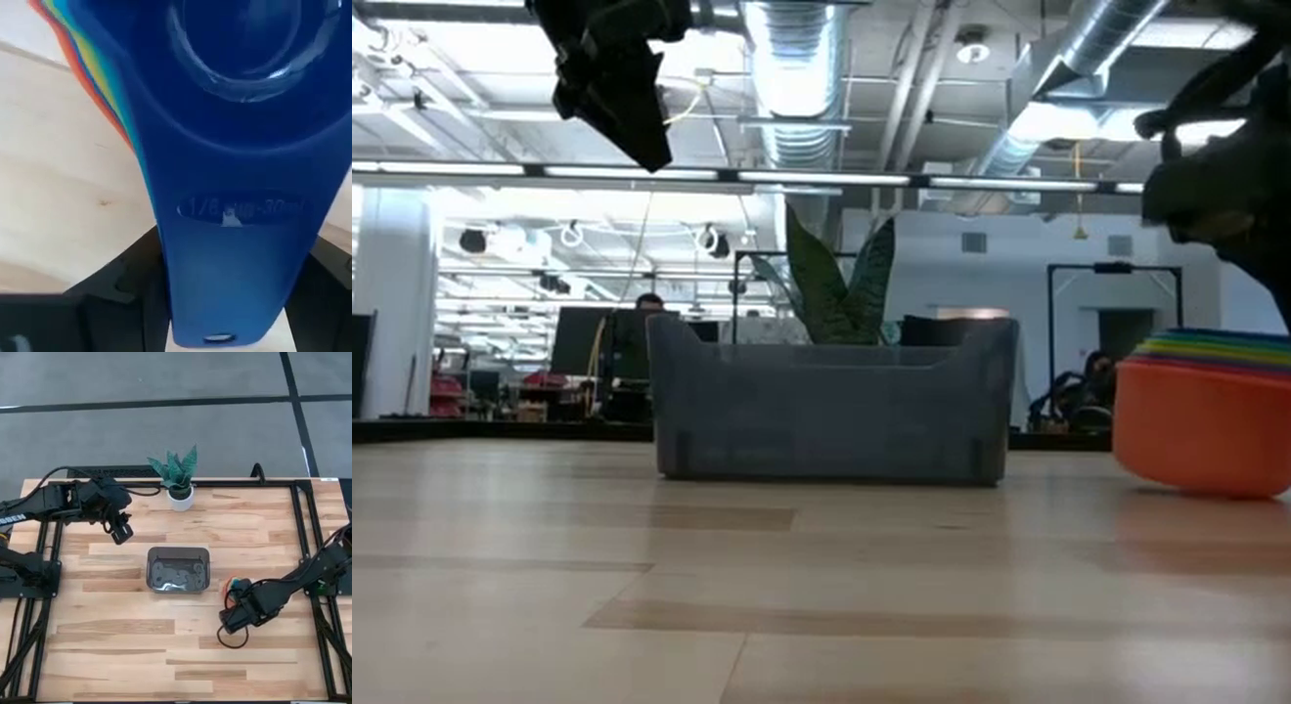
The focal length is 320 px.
What's the range from the camera to point (260, 255) in centimetres?
Answer: approximately 7.4 cm
What's the range from the camera to point (86, 200) in centimetres?
Answer: approximately 14.3 cm
What's the range from the camera to point (265, 178) in centimetres?
Answer: approximately 6.3 cm
What's the range from the camera to point (225, 200) in centimetres?
Answer: approximately 6.6 cm
